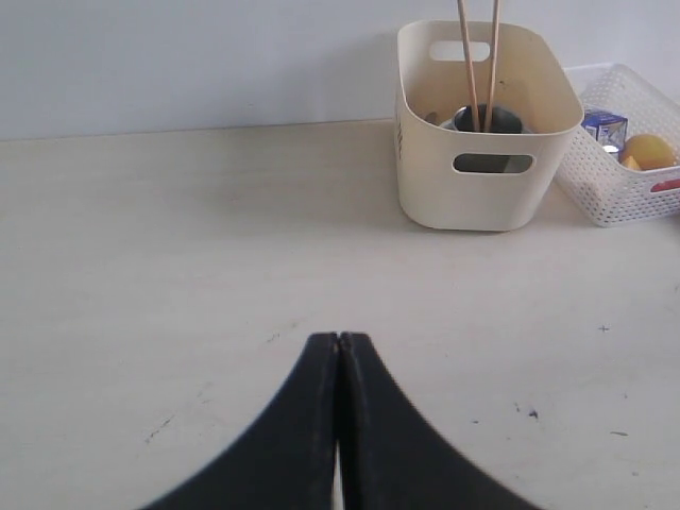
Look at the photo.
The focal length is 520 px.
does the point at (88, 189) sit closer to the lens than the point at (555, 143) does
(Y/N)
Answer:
N
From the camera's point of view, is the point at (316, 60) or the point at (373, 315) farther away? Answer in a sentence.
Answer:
I think the point at (316, 60).
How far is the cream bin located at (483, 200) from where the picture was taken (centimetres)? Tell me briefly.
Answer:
Roughly 55.1 cm.
